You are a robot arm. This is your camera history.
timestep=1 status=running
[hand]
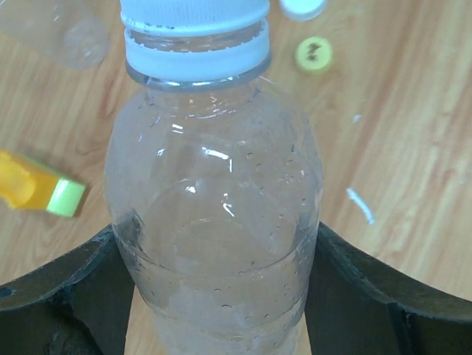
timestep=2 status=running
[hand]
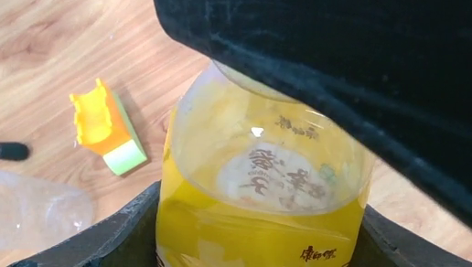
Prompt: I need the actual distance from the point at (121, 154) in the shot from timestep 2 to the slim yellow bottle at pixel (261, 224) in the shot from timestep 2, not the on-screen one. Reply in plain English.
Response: About 28.9 centimeters.

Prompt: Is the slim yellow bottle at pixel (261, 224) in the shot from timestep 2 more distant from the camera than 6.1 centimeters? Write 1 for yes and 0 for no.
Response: 1

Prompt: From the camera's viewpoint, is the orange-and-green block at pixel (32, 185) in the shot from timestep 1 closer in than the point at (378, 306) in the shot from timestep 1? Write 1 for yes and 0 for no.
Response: 0

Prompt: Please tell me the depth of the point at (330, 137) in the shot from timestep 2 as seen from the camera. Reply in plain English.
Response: About 9.3 centimeters from the camera.

